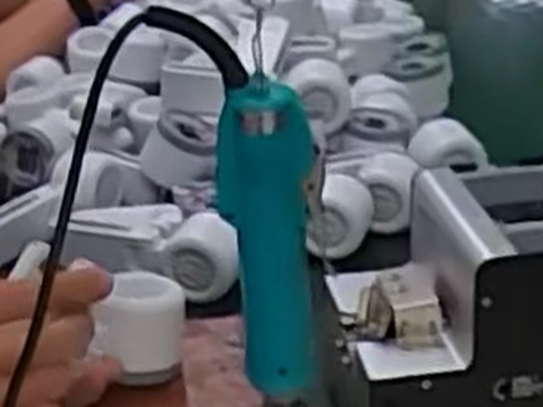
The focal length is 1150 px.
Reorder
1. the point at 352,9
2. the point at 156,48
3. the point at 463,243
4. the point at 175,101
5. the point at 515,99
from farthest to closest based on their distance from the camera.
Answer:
the point at 515,99 → the point at 352,9 → the point at 156,48 → the point at 175,101 → the point at 463,243

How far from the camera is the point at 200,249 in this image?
0.823 m

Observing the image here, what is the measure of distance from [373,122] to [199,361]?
35.8 centimetres

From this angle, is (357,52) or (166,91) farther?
(357,52)

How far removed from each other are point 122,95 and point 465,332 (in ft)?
1.658

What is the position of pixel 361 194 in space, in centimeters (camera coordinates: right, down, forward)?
(6.9, -0.7, 90.6)

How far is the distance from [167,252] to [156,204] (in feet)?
0.318

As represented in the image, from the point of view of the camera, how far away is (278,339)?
57.1 centimetres

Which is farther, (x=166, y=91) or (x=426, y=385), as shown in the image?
(x=166, y=91)

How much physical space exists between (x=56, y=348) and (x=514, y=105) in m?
1.094

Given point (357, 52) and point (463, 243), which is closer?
point (463, 243)

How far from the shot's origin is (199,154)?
0.936 m

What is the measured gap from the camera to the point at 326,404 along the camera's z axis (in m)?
0.698

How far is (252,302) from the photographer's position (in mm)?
568

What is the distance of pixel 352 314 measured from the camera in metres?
0.674

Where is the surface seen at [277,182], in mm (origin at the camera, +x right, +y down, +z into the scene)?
(3, -10, 532)

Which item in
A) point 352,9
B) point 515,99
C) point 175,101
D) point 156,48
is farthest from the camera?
point 515,99

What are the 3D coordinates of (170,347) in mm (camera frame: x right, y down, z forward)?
(-58, 83, 664)

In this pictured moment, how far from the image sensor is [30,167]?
1004 mm

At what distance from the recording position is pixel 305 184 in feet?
1.728

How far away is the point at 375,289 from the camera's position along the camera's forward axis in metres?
0.664

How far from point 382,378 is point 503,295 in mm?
77

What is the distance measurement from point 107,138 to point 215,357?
0.356 meters
